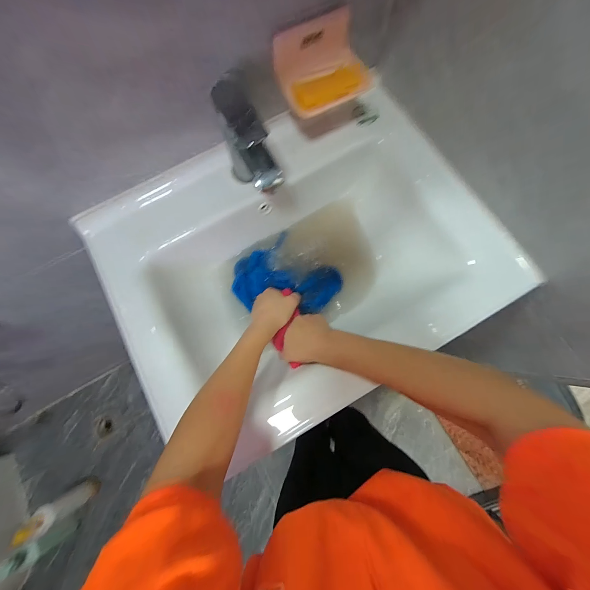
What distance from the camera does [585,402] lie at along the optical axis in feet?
3.43

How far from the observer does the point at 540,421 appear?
0.20 meters

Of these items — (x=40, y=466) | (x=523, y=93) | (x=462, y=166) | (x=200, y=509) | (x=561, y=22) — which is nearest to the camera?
(x=200, y=509)

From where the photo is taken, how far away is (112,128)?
13.50 inches

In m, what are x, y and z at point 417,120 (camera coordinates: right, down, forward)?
(0.215, -0.308, 0.442)

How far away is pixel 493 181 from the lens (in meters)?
0.38

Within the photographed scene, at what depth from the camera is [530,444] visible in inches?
7.10

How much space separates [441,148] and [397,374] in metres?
0.39

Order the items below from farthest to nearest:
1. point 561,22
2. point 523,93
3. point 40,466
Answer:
point 40,466 > point 523,93 > point 561,22

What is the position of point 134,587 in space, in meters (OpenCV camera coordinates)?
(-0.099, 0.180, 0.154)

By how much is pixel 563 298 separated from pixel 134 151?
678mm

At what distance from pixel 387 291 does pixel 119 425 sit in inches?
53.29

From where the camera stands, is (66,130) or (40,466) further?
(40,466)

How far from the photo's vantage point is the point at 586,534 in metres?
0.14

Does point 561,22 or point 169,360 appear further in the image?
point 169,360

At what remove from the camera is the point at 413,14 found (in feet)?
1.19

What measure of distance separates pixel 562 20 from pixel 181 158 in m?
0.48

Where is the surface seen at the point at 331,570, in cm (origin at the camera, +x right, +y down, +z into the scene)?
(2.8, 20.6, 18.8)

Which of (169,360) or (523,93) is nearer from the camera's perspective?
(523,93)

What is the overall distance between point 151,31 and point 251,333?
0.39m

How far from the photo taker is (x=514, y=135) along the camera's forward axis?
32.7 centimetres

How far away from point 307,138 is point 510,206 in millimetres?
346

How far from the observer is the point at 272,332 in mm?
379
